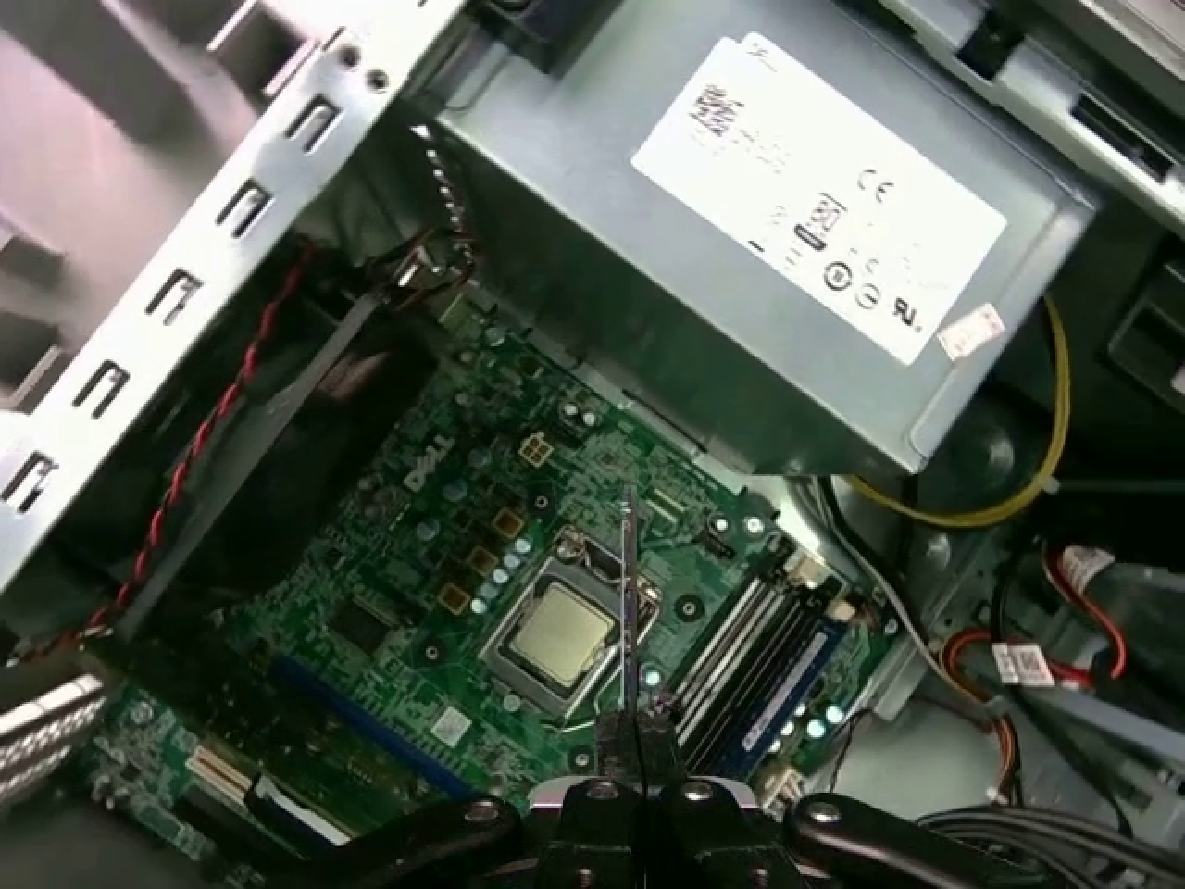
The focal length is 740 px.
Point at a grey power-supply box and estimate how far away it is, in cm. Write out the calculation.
Position in the image: (778, 243)
Edges: (566, 71), (985, 373)
Span in the image = sqrt((985 - 566)^2 + (373 - 71)^2) = 516 px
Physical span: about 11.7 cm
Depth = focal length * physical span / span in the image = 740 * 11.7 / 516 = 16.8 cm
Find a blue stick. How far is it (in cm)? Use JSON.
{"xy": [795, 684], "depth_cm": 28.7}
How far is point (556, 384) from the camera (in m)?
0.302
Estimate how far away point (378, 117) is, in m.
0.148
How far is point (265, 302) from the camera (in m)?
0.155
